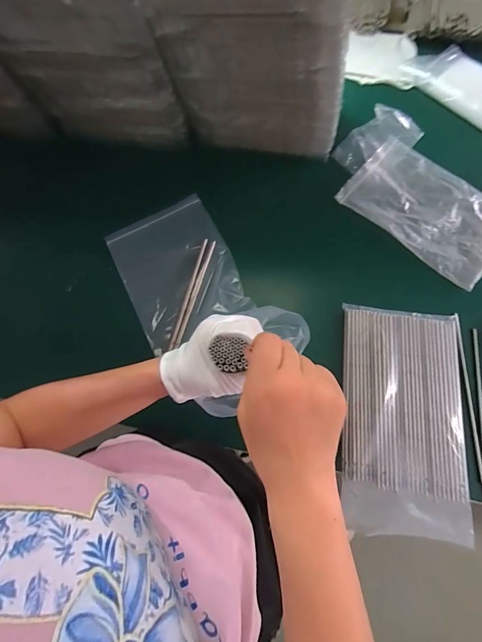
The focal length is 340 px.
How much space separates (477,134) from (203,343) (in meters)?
0.72

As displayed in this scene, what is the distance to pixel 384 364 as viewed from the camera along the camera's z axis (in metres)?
0.55

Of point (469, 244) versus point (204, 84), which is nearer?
point (204, 84)

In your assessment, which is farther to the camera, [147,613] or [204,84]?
[204,84]

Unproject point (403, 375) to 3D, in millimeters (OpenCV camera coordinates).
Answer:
(263, 81, 540)

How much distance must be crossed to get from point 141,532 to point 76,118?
2.256ft

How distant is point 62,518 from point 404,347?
49.9 cm

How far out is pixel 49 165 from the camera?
2.443 feet

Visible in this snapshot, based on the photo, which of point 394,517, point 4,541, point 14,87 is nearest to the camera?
point 4,541

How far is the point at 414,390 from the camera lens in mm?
530

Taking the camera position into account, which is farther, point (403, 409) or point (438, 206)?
point (438, 206)

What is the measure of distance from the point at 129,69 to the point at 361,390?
62.8 cm

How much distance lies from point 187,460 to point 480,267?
0.57 m

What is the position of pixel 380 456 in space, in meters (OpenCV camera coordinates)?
(0.206, 0.190, 0.510)

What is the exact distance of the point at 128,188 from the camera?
30.59 inches

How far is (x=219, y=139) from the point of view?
24.54 inches

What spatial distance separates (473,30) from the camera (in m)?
0.60

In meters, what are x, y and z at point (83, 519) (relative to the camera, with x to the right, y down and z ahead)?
(-0.097, 0.121, 0.240)

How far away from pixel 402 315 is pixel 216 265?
33.5cm

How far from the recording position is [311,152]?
622 millimetres

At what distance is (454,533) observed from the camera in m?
0.48

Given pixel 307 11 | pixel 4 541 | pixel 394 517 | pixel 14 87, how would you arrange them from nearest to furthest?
pixel 4 541
pixel 307 11
pixel 394 517
pixel 14 87

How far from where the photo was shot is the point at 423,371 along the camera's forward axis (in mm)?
537
